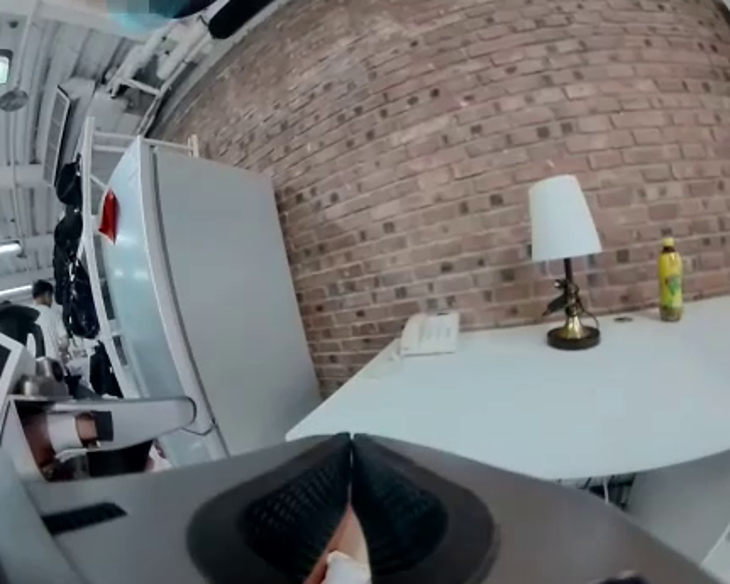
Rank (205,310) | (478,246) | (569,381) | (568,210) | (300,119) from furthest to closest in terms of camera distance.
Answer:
(300,119) > (478,246) > (205,310) > (568,210) > (569,381)

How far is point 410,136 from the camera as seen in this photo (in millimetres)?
815

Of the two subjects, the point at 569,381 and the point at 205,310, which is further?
the point at 205,310

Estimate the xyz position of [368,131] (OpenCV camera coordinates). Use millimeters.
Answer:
(15, -596, 871)

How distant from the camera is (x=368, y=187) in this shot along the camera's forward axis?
2.976 ft

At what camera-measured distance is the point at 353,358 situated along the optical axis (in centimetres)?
104.6

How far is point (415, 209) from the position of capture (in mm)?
851

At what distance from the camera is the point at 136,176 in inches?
20.37

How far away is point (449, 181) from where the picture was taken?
0.790 metres

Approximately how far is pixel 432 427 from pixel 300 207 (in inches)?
37.70

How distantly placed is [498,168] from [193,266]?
96.3 cm

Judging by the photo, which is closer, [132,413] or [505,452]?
[132,413]

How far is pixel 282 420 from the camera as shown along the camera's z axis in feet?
2.796

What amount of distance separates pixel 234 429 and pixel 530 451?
76.9 cm

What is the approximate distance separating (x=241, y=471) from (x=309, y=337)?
3.597 ft

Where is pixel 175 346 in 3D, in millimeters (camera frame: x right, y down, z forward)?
(-491, 135, 561)

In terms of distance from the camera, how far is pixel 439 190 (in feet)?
2.652

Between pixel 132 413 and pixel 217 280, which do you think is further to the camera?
pixel 217 280

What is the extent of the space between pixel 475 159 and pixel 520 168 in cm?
14.5

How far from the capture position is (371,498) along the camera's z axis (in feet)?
0.273

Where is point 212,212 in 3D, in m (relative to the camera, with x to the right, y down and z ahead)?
(-0.482, -0.259, 0.729)

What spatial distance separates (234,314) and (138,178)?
0.484m

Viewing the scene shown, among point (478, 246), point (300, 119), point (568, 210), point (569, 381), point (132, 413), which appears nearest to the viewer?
point (132, 413)
